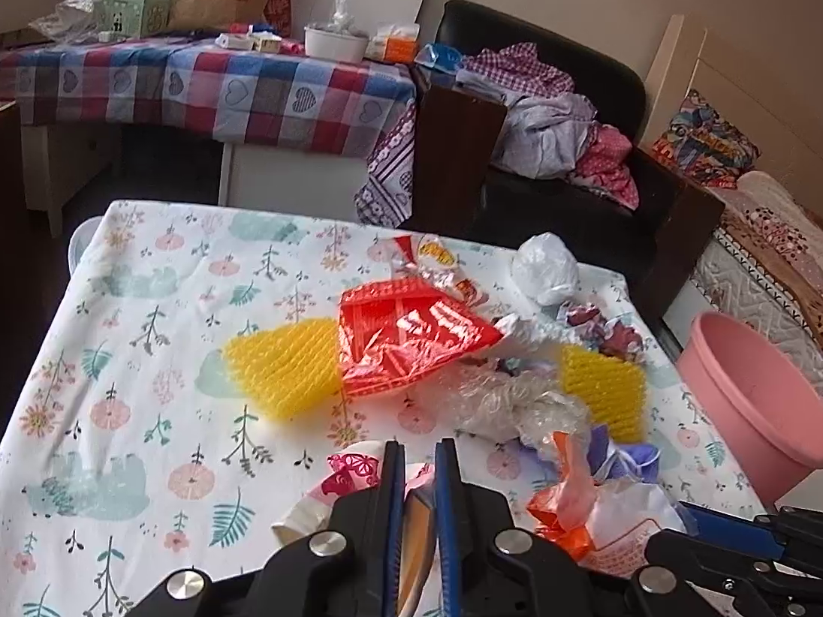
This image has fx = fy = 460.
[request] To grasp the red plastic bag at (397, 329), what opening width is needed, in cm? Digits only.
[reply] 8.1
